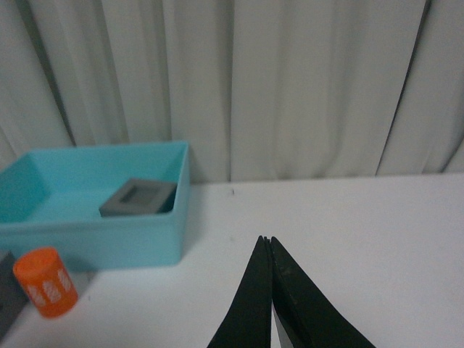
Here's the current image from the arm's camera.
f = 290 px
the orange cylinder is the destination; in depth from the camera, the box seen at <54, 190> goes closer
Vertical direction in the photo, the box seen at <54, 190> to the orange cylinder: down.
